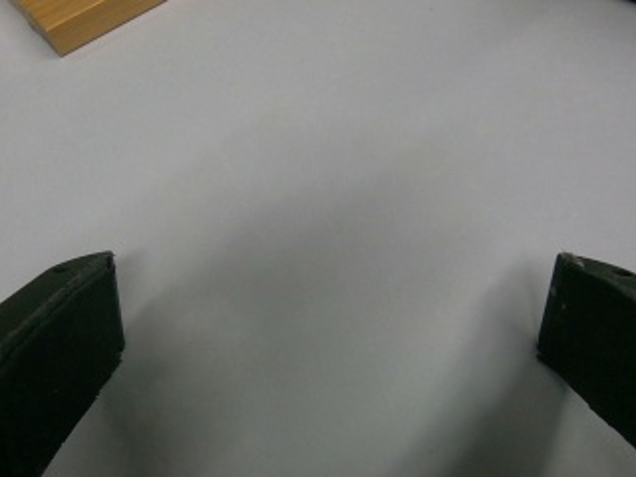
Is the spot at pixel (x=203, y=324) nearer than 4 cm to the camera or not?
No

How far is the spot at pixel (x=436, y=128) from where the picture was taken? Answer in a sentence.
Its depth is about 13.0 cm.

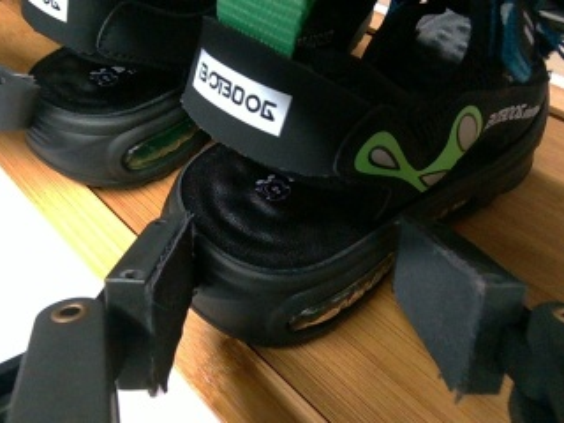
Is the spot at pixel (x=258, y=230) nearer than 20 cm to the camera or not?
Yes

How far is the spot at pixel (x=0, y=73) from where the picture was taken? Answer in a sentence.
Its depth is about 11.9 cm.

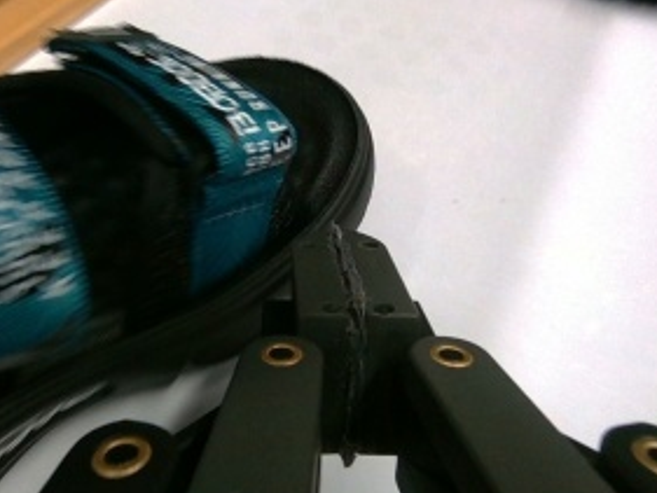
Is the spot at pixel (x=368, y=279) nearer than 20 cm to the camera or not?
Yes

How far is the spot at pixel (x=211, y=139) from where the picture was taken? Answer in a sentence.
Its depth is about 9.5 cm.

